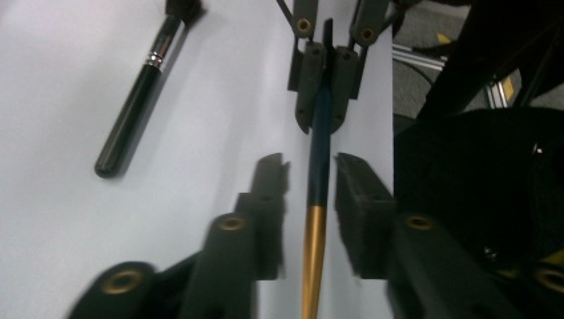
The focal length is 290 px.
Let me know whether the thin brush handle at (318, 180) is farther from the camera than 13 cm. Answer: No.
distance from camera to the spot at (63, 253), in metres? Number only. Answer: 0.139
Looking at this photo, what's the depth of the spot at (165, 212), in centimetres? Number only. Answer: 15.6
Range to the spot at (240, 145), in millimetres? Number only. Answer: 180
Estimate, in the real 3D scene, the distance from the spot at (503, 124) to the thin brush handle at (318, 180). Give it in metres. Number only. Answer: 0.300
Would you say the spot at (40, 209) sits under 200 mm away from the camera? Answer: Yes.
